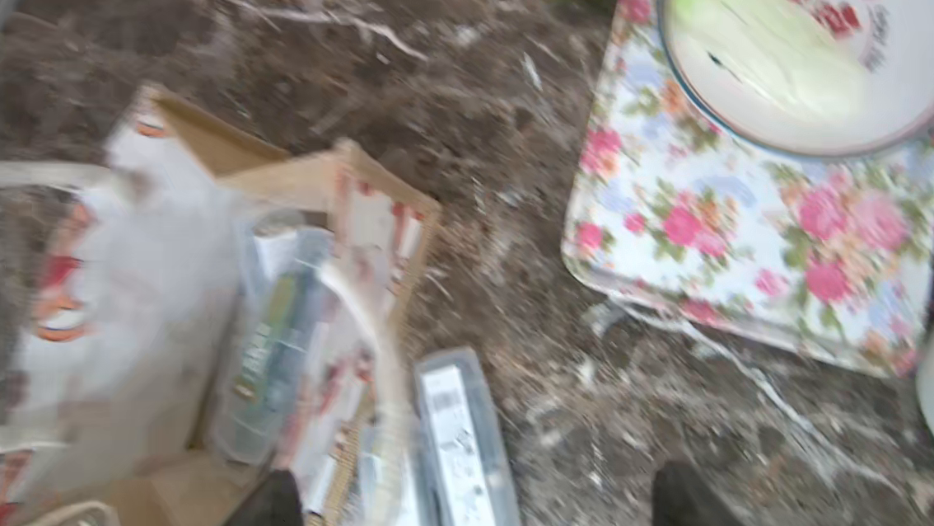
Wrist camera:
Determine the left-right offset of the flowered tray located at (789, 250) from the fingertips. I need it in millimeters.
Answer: 199 mm right, more or less.
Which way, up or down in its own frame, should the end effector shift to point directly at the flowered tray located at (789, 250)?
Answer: It's down.
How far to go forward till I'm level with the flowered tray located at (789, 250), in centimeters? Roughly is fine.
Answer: Roughly 24 cm.
